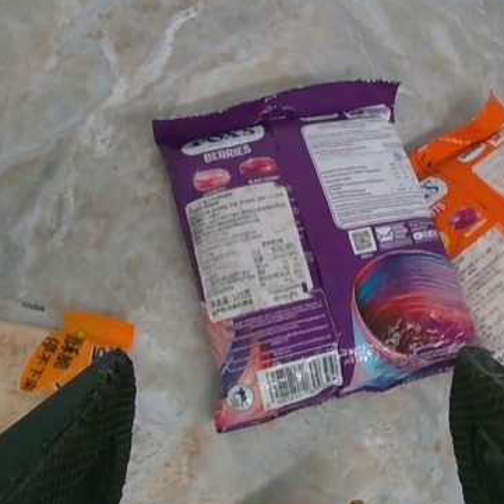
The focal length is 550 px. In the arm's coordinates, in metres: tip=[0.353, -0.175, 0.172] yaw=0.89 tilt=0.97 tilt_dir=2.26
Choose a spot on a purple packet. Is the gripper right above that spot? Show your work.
Purple packet: at (332, 299)
Where the gripper would land: (191, 427)
Offset right in the picture ≈ 0.055 m
Offset up in the picture ≈ 0.052 m
Picture right, in the arm's axes = (cos(yaw), sin(yaw)) = (cos(0.89), sin(0.89)) = (0.629, 0.777)
Picture up, in the arm's axes = (-sin(yaw), cos(yaw)) = (-0.777, 0.629)
Move = offset right × picture right + offset up × picture up = 0.055 × (0.629, 0.777) + 0.052 × (-0.777, 0.629) = (-0.006, 0.075) m
Goal = tip + move = (0.353, -0.175) + (-0.006, 0.075) = (0.347, -0.100) m
Distance to move = √((-0.006)² + 0.075²) = 0.075 m
Lined up (within 0.02 m)? 0.075 ≥ 0.02, so no
